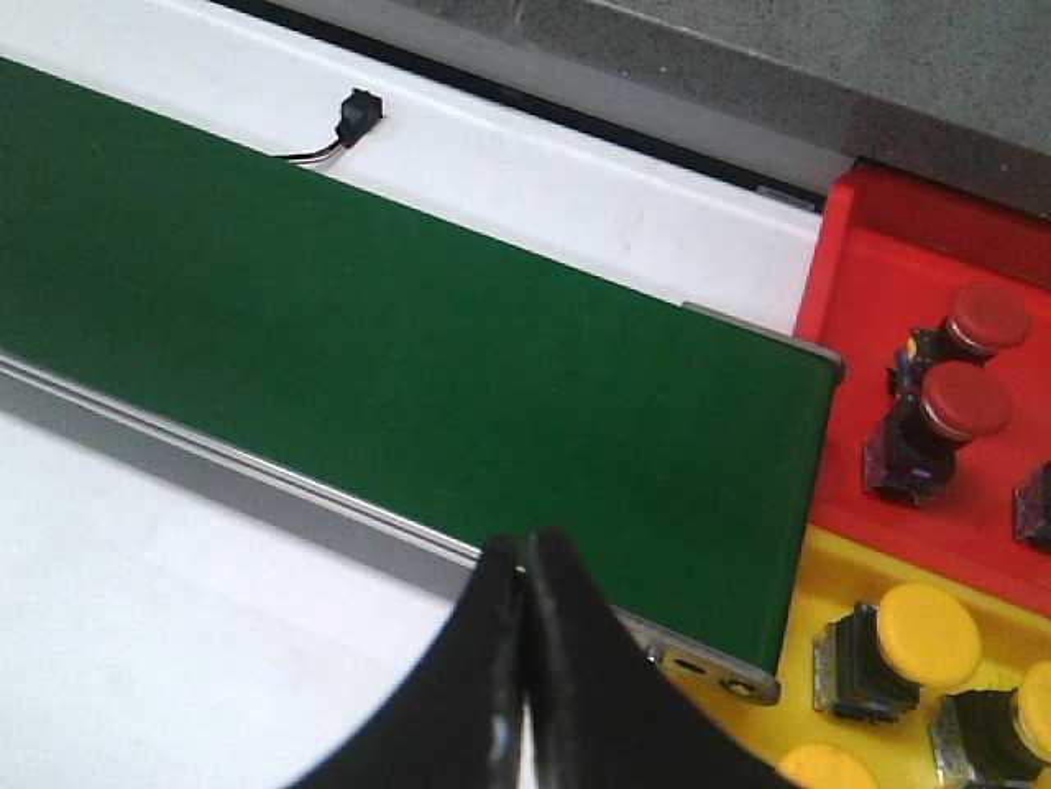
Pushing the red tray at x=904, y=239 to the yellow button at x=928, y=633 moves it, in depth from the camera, closer
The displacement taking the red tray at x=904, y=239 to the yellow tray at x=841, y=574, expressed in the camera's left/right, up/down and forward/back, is 0.09 meters to the left, 0.17 meters down and 0.14 meters back.
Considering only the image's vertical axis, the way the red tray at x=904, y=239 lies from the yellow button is up.
